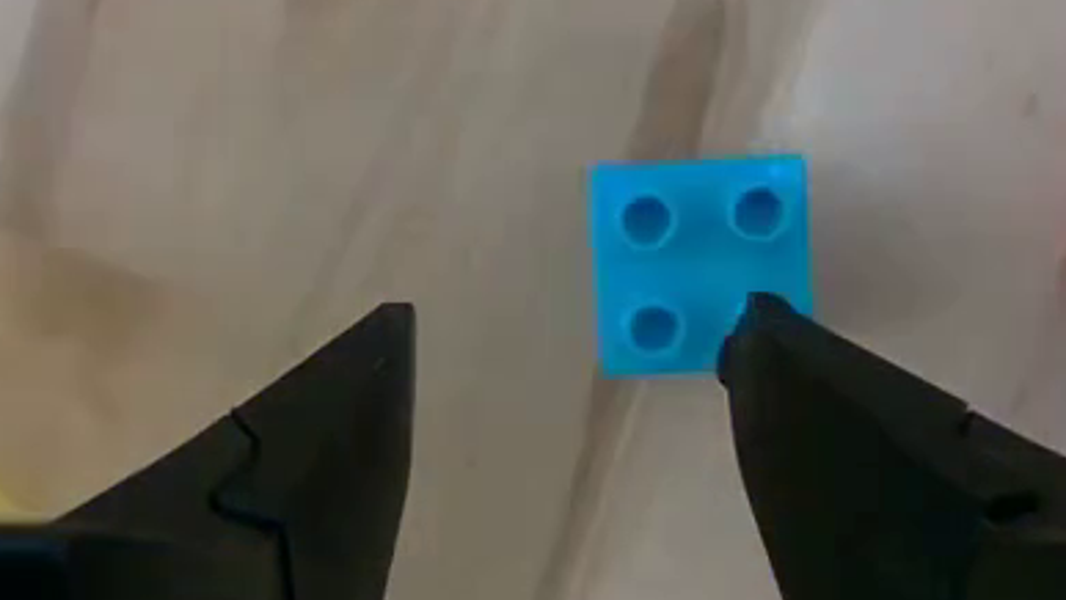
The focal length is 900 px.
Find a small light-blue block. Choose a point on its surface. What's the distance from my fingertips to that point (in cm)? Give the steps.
Where the fingertips would meet: pixel (572, 335), depth ≈ 11.0 cm
Small light-blue block: pixel (698, 221), depth ≈ 13.2 cm
Forward = object depth - fingertip depth = 13.2 - 11.0 = 2.2 cm
Right of the fingertips ≈ 2.1 cm
Down from the fingertips ≈ -1.3 cm
Distance = sqrt(forward^2 + right^2 + down^2) = sqrt(2.2^2 + 2.1^2 + (-1.3)^2) = 3.3 cm
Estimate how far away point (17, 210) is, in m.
0.17
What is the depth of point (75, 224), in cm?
16.4
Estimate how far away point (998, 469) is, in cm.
6.4
